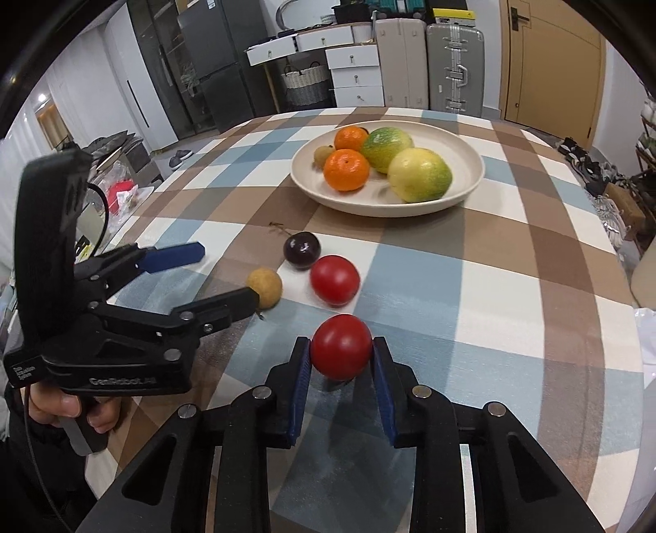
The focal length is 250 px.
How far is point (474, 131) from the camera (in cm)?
35.7
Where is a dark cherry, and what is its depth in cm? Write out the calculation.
Position in the image: (302, 250)
Endpoints: (289, 263), (314, 235)
Size in pixels = √((314 − 289)² + (263 − 235)²) = 38 px
True size ≈ 3.2 cm
Depth = focal length × true size ÷ size in pixels = 250 × 3.2 ÷ 38 = 21.1 cm
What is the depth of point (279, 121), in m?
0.50
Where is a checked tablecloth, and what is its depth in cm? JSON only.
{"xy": [471, 287], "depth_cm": 18.3}
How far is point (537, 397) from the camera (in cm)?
12.2
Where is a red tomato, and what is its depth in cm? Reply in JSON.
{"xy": [341, 351], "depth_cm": 11.6}
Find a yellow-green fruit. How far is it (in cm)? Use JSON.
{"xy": [420, 174], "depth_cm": 20.0}
